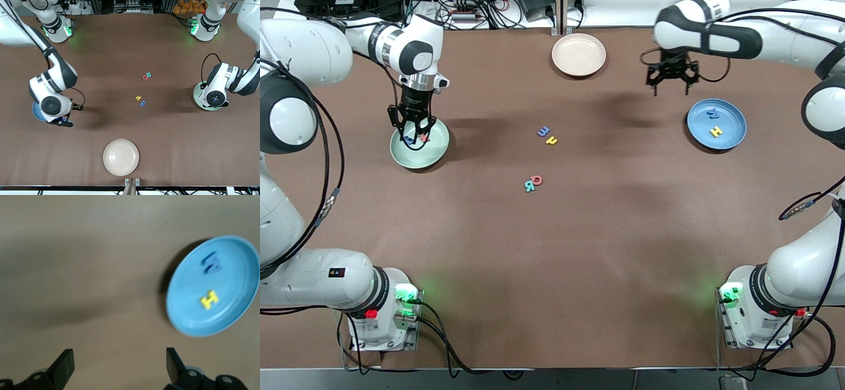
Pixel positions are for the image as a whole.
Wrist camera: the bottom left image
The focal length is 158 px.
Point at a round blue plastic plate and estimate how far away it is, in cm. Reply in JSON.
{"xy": [227, 320], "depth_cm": 33.5}
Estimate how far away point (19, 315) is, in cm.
25.4
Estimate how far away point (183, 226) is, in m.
0.260
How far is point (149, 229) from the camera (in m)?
0.250
